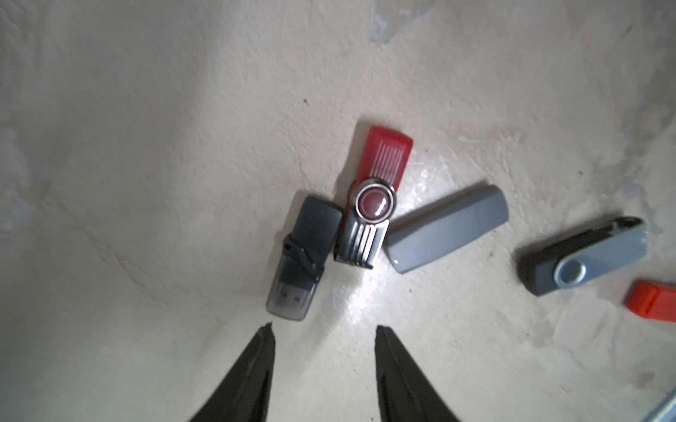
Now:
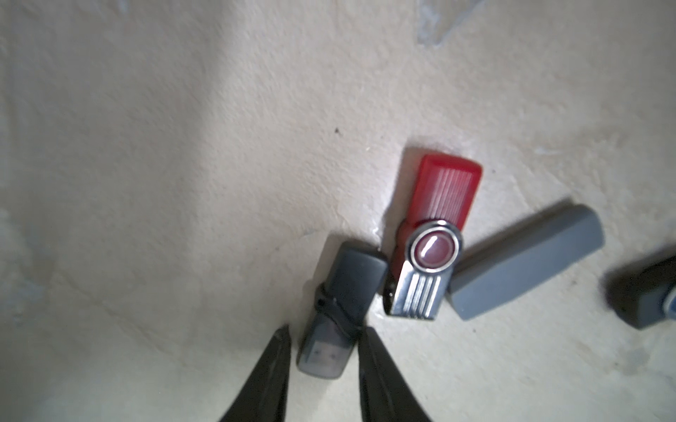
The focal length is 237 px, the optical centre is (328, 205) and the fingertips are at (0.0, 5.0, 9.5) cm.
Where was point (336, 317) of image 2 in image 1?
[302, 262]
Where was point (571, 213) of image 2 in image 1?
[485, 190]
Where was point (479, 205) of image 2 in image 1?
[415, 177]
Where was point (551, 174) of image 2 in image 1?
[471, 158]
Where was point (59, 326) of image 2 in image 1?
[44, 245]
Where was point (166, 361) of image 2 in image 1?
[137, 292]
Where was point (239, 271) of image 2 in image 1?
[214, 212]
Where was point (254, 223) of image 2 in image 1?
[230, 170]
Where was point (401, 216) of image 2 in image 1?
[352, 178]
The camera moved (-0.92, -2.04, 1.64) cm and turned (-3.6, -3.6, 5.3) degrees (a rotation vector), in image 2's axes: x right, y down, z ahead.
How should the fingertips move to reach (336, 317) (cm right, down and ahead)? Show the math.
Match in image 1: (302, 262)
Lens distortion: small
Corrected for the turn = (302, 262) rotated by (3.6, 3.6, -5.3) degrees = (322, 248)
Parallax in y = 248 - 317 = -69 px
Pixels from centre = 248 - 205 = 43 px
Depth = (focal length * move down - pixels from centre * move ahead) / parallax = (237 * (-2.04) - 43 * 1.64) / (-69) = (-483.48 - 70.52) / (-69) = -554 / (-69) = 8.0 cm
Right of the camera ≈ 0.3 cm
Down from the camera ≈ 3.6 cm
From the fingertips = (right, down, depth) - fingertips = (0.3, 3.6, 8.0) - (0.0, 5.0, 9.5) = (0.3, -1.4, -1.5) cm
Between the fingers? no
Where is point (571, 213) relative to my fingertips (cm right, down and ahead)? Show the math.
Match in image 1: (485, 190)
Lens distortion: small
Corrected for the turn = (485, 190) rotated by (3.6, 3.6, -5.3) degrees = (506, 158)
Parallax in x = 506 - 571 = -65 px
Pixels from centre = 506 - 328 = 178 px
Depth = (focal length * move right - pixels from centre * move ahead) / parallax = (237 * (-0.92) - 178 * 1.64) / (-65) = (-218.04 - 291.92) / (-65) = -509.96 / (-65) = 7.8 cm
Right of the camera = (x - centre x) * depth / focal length = (571 - 328) * 7.8 / 237 = 8.0 cm
Down from the camera = (y - centre y) * depth / focal length = (213 - 205) * 7.8 / 237 = 0.3 cm
From the fingertips = (right, down, depth) - fingertips = (8.0, 0.3, 7.8) - (0.0, 5.0, 9.5) = (8.0, -4.7, -1.7) cm
Between the fingers? no
